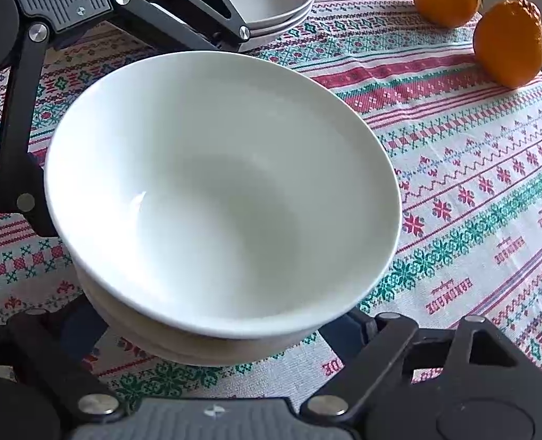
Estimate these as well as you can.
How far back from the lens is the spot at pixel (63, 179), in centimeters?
9.1 cm
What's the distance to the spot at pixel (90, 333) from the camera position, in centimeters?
10.4 cm
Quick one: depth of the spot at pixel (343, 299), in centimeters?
9.3 cm
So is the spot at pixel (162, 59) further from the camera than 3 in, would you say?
yes
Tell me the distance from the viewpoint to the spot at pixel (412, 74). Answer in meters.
0.314 m
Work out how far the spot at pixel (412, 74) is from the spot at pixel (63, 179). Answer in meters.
0.312 m
